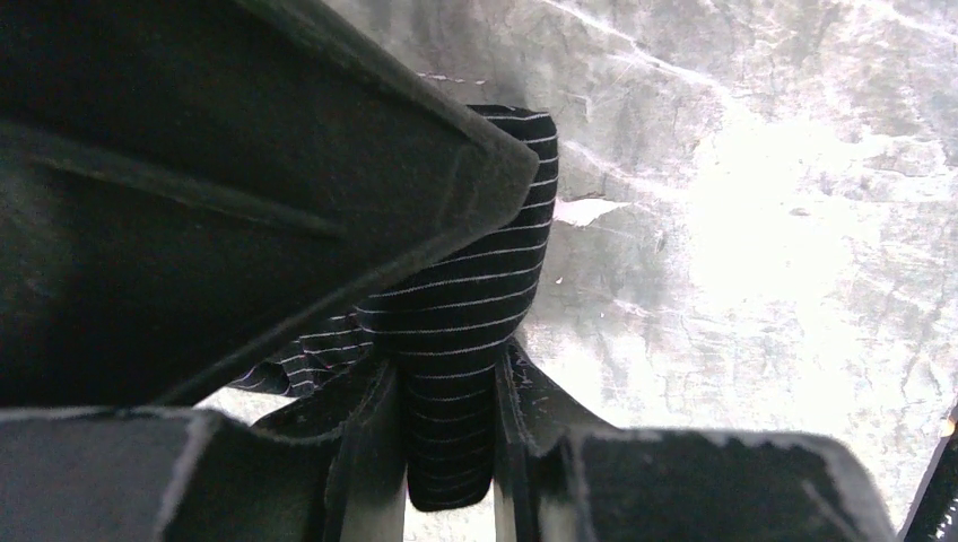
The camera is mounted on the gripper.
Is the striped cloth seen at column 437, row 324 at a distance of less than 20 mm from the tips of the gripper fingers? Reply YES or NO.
NO.
